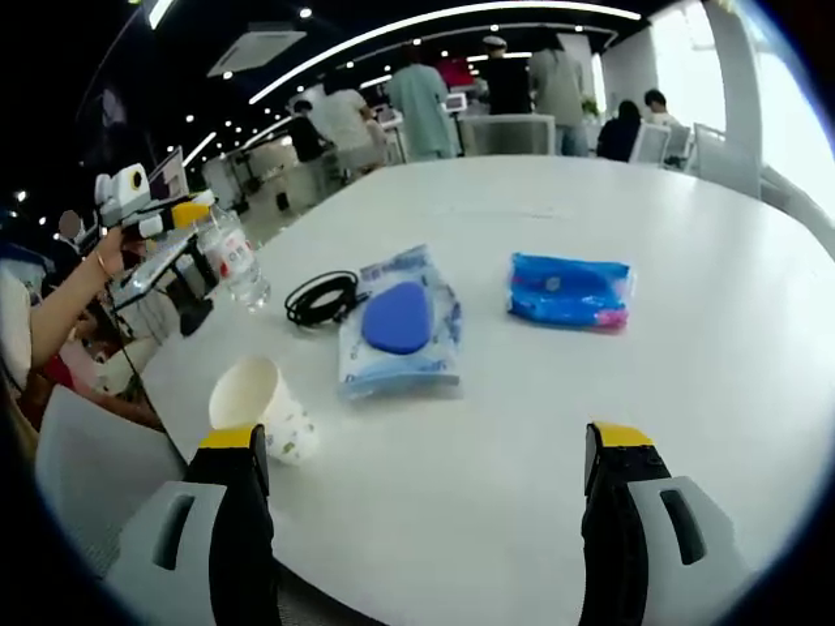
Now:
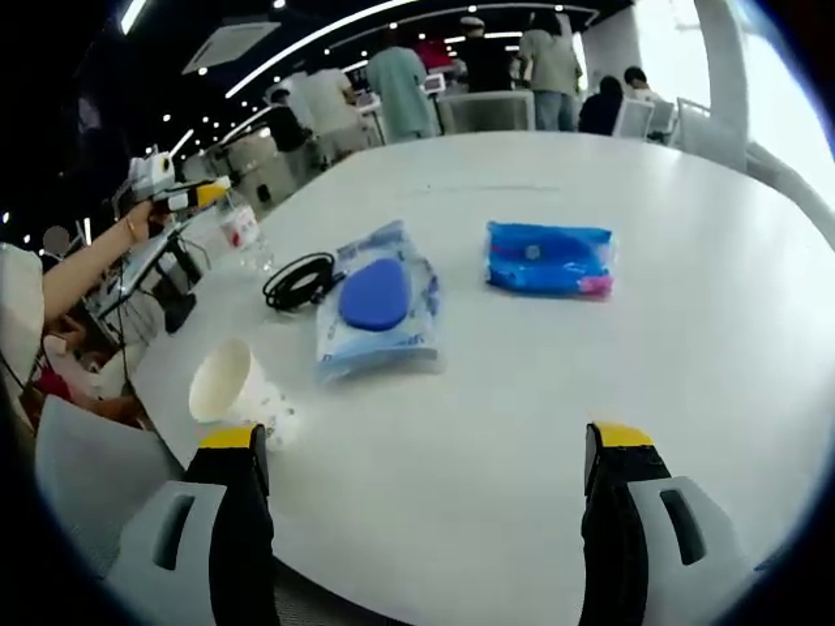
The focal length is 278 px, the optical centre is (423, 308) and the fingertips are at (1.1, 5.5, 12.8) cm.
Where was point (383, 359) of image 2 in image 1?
[406, 383]
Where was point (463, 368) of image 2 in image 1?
[483, 395]
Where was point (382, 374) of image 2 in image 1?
[405, 397]
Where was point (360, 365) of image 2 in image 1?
[383, 388]
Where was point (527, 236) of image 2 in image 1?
[549, 269]
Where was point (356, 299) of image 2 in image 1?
[380, 321]
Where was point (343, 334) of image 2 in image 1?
[366, 355]
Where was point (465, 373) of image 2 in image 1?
[484, 400]
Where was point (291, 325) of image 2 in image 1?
[312, 341]
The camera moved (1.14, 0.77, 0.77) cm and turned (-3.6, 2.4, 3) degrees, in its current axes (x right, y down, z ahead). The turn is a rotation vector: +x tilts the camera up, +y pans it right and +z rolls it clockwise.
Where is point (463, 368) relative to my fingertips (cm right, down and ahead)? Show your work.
Same point in image 1: (483, 395)
Lens distortion: too large to triangulate
Estimated depth ≈ 21.0 cm
Right of the camera ≈ 3.1 cm
Down from the camera ≈ 4.7 cm
Offset = (right, down, depth) - fingertips = (3.1, 4.7, 21.0) - (1.1, 5.5, 12.8) = (2.0, -0.8, 8.2) cm
Between the fingers? no
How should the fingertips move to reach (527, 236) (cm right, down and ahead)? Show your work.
Same point in image 1: (549, 269)
Lens distortion: small
Corrected for the turn = (549, 269) rotated by (3.6, -2.4, -3) degrees = (534, 246)
Disparity in y = 246 - 236 = 10 px
Pixels from centre = 246 - 308 = -62 px
Depth = (focal length × move down - pixels from centre × move ahead) / disparity = (278 × 0.77 - (-62) × 0.77) / 10 = (214.06 - (-47.74)) / 10 = 261.8 / 10 = 26.2 cm
Right of the camera ≈ 10.6 cm
Down from the camera ≈ -7.3 cm
Offset = (right, down, depth) - fingertips = (10.6, -7.3, 26.2) - (1.1, 5.5, 12.8) = (9.5, -12.8, 13.4) cm
Between the fingers? no
